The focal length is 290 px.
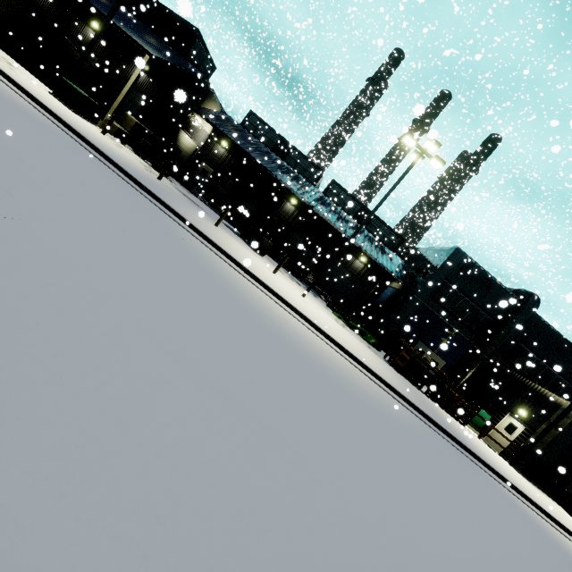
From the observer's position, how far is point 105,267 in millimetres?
4285

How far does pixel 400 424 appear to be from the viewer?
8508mm

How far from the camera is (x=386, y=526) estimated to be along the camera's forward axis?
3674 mm

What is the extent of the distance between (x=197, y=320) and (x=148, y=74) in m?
27.6

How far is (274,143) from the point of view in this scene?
32.4 metres

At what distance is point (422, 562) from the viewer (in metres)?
3.56

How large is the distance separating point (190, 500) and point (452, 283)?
2541 cm

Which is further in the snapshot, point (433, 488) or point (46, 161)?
point (46, 161)

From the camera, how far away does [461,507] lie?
616cm

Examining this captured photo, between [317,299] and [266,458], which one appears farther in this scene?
[317,299]

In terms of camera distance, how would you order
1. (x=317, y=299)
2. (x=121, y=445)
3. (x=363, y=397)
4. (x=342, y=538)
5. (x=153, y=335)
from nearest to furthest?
(x=121, y=445) < (x=342, y=538) < (x=153, y=335) < (x=363, y=397) < (x=317, y=299)

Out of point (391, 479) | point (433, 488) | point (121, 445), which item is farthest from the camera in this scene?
point (433, 488)

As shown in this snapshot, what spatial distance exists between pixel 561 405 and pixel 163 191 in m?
24.8

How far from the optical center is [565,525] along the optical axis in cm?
1185

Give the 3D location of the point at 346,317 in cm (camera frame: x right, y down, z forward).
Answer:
(485, 255, 2302)

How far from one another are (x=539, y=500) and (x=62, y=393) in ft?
62.1

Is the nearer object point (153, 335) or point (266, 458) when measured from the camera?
point (266, 458)

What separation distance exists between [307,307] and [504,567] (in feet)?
31.5

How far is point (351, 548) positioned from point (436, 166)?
1648cm

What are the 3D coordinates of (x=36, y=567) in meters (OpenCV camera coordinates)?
(-1.22, 1.38, 1.40)

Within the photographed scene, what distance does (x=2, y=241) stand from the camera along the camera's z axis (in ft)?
10.5

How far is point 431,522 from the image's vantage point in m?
4.62

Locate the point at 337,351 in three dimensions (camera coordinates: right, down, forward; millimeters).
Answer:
(1964, 2510, 10930)
